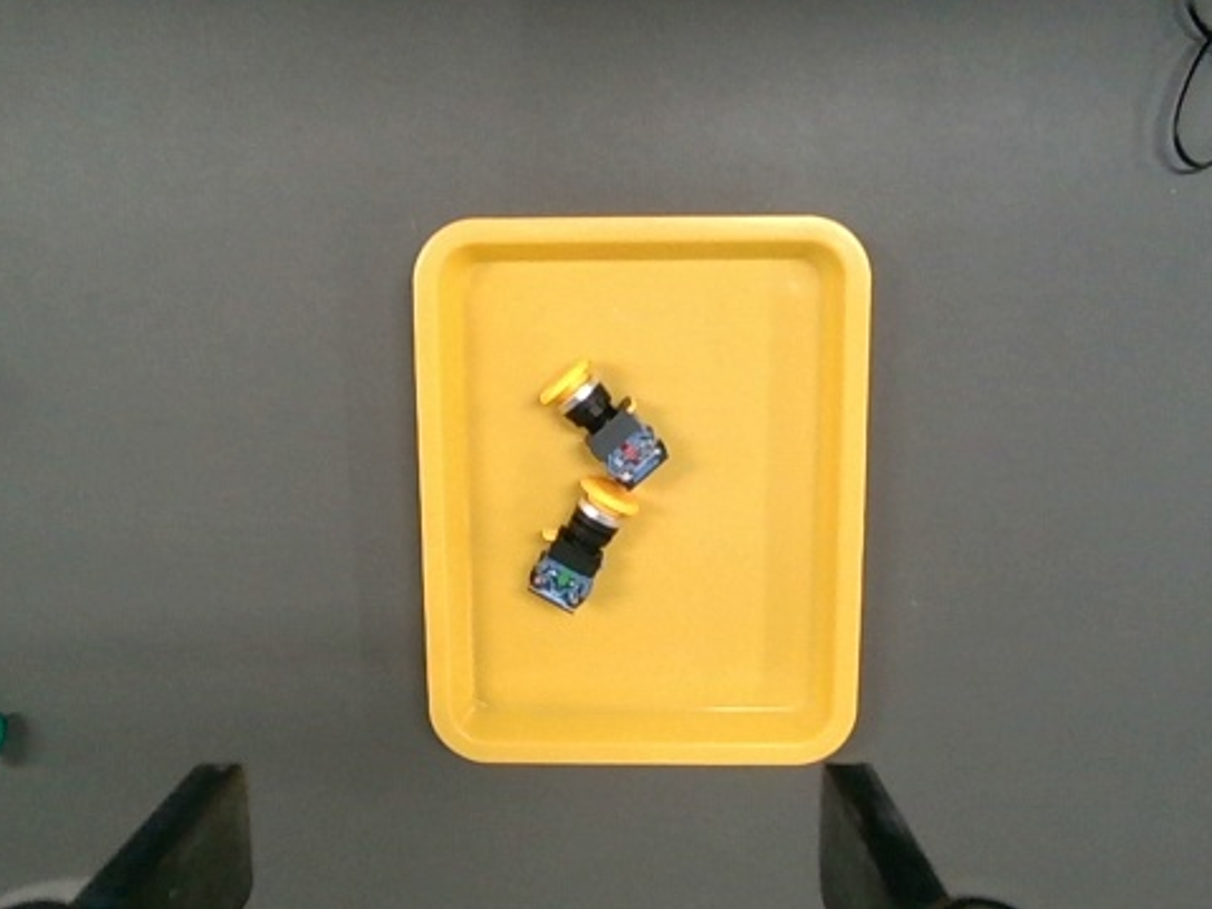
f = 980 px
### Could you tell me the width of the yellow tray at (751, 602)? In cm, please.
About 26.5 cm across.

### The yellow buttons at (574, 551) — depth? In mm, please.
590 mm, roughly.

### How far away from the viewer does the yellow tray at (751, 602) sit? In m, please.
0.620 m, roughly.

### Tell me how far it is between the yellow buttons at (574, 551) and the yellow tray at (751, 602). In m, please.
My estimate is 0.121 m.

